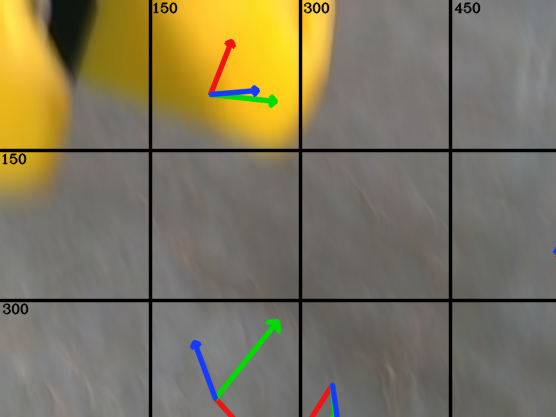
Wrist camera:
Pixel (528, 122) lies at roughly 446mm from the camera.
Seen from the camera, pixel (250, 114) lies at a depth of 128mm.
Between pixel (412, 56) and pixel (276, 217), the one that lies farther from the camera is pixel (412, 56).
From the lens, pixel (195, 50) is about 134mm away.
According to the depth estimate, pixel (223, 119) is 132mm from the camera.
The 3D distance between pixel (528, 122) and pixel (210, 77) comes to 349mm.
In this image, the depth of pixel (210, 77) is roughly 133mm.
